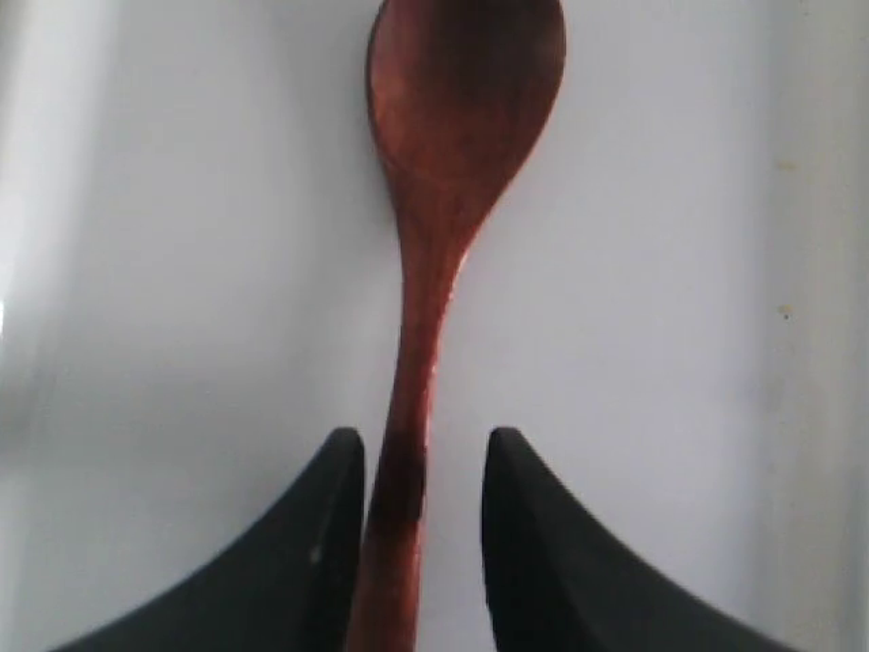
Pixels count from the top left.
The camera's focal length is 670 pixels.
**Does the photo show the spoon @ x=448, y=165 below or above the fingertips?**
Above.

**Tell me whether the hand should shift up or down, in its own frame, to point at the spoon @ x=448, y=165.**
Up.

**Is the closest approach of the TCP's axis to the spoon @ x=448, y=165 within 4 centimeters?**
No.

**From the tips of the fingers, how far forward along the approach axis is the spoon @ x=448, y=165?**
35 millimeters.

